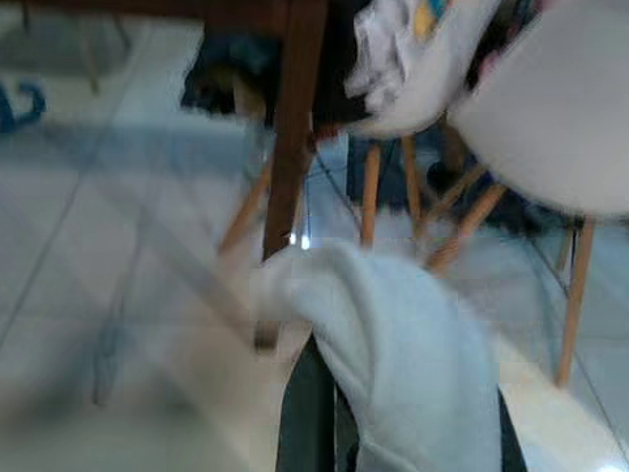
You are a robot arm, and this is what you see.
The point at column 343, row 61 — depth?
A) 0.792 metres
B) 0.231 metres
C) 0.428 metres

A) 0.792 metres

How far away from the viewer does the point at column 185, row 462 sit?
A) 0.527 metres
B) 1.566 metres
C) 2.699 metres
D) 0.909 metres

D) 0.909 metres

Which is nearer to us in this shot, the point at column 273, row 158 or the point at column 377, row 124?
A) the point at column 377, row 124
B) the point at column 273, row 158

B) the point at column 273, row 158

Which sits closer to the camera, the point at column 611, row 410 or the point at column 362, row 65, in this frame?
A) the point at column 611, row 410
B) the point at column 362, row 65

B) the point at column 362, row 65

Tell me the distance between the camera and the point at column 116, row 290.
A) 5.137 metres
B) 2.451 metres
C) 0.558 metres
D) 1.170 metres

D) 1.170 metres

